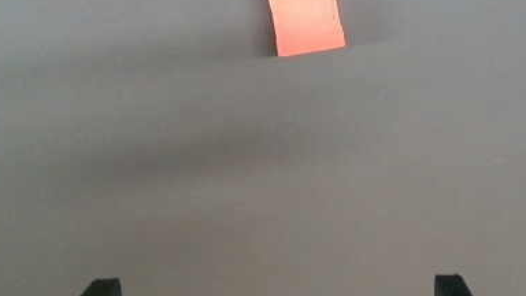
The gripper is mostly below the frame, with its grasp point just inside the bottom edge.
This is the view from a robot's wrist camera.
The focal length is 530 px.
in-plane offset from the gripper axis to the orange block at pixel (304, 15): 0.5 centimeters to the right and 9.0 centimeters up
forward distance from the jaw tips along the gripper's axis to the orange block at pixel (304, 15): 32.5 centimeters
